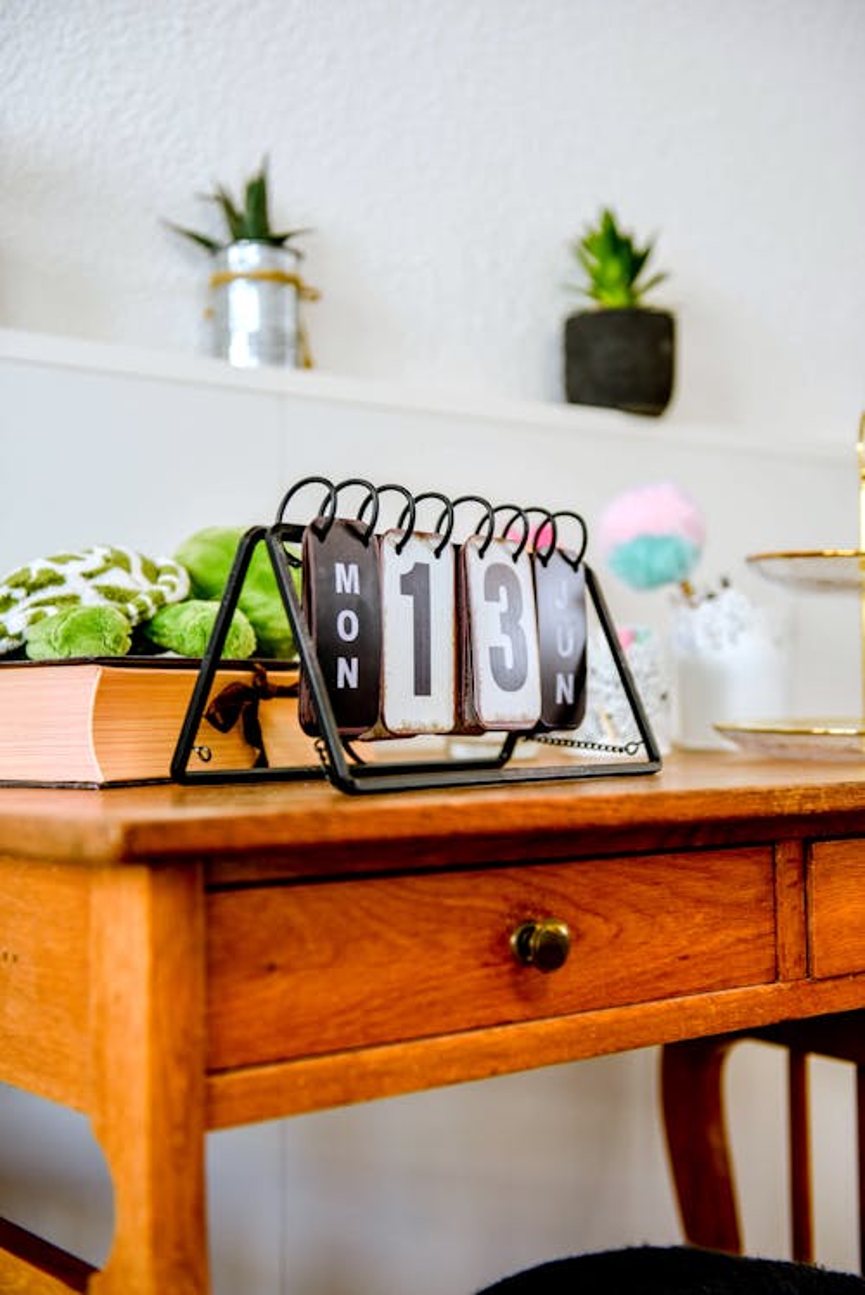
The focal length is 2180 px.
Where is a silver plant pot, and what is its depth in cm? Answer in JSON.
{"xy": [255, 305], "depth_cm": 148.5}
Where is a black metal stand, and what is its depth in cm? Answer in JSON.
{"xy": [338, 747], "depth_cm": 104.9}
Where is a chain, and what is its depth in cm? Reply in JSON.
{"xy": [589, 746], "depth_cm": 119.0}
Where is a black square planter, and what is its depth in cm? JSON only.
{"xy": [620, 358], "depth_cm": 166.1}
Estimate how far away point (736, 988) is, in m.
1.113
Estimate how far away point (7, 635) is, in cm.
118.8
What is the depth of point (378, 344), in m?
1.600
